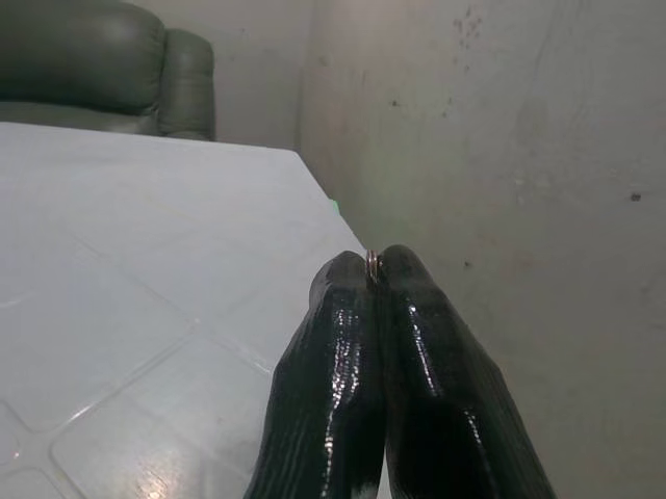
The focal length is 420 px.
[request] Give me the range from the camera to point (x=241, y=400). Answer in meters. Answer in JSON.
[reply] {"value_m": 0.244}
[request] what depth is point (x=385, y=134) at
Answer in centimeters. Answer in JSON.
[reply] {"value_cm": 91.9}
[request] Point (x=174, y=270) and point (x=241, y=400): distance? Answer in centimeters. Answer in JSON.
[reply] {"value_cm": 16.5}
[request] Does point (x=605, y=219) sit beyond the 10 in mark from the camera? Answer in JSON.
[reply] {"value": true}
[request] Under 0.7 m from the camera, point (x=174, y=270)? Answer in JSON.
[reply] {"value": true}
